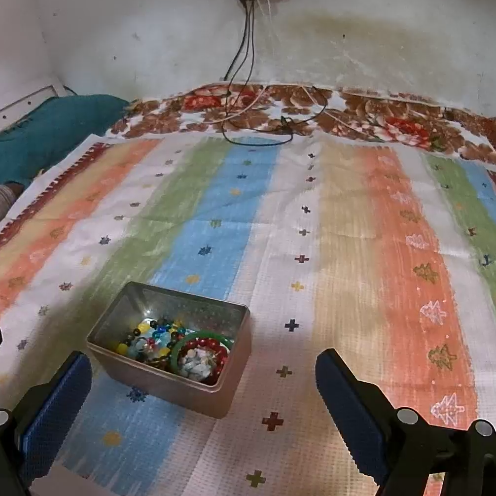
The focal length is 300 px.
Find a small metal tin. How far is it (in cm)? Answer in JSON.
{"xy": [139, 301], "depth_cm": 35.0}
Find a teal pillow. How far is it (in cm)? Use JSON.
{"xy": [40, 138], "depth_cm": 77.6}
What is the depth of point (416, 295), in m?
0.33
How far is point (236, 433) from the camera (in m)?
0.25
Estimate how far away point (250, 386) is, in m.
0.29
